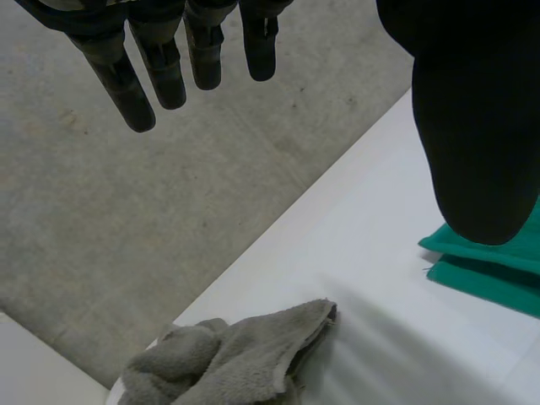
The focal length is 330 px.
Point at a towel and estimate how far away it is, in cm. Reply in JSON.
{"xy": [211, 362], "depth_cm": 37.9}
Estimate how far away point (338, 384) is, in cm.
26.4
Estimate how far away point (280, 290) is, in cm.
45.4
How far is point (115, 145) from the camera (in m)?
0.617
